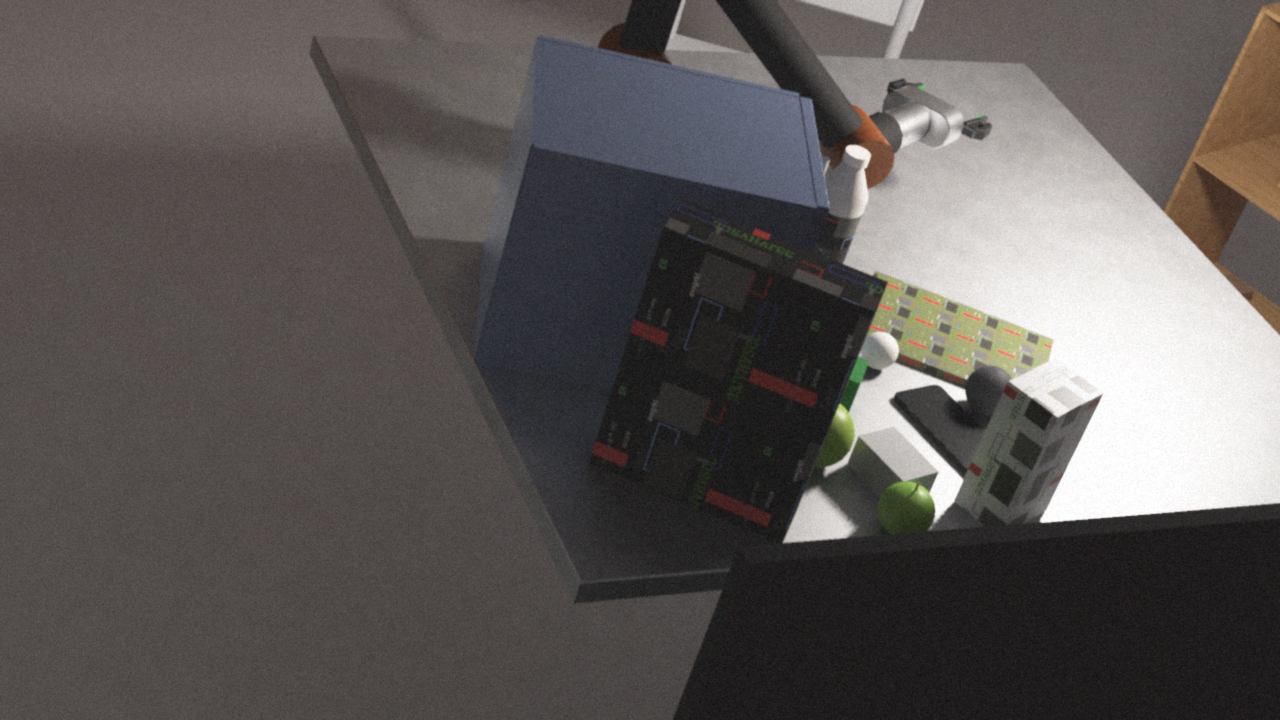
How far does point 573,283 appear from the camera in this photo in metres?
2.14

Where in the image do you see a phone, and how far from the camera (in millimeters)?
(943, 422), 2321 millimeters

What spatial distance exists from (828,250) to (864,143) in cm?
14.6

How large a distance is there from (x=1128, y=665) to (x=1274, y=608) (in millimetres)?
160

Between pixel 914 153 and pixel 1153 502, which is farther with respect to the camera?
pixel 914 153

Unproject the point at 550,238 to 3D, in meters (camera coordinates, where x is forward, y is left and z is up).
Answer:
(2.104, 0.091, 0.124)

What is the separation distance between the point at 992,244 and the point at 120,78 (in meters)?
1.90

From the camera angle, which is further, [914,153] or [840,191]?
[914,153]

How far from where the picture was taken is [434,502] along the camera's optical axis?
3144 millimetres

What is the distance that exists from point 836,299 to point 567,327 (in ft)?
1.17

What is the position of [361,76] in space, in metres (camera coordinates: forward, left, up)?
(2.617, 0.353, 0.359)

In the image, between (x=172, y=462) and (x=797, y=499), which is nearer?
(x=797, y=499)

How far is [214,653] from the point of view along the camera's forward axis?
9.135ft

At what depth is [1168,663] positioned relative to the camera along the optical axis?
198.0cm

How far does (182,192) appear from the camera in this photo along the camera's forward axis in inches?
142.84

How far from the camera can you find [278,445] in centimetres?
315.7

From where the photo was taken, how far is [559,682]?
2.91 meters

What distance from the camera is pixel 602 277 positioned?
2133 millimetres

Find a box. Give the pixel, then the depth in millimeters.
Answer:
(1028, 445), 2130 millimeters
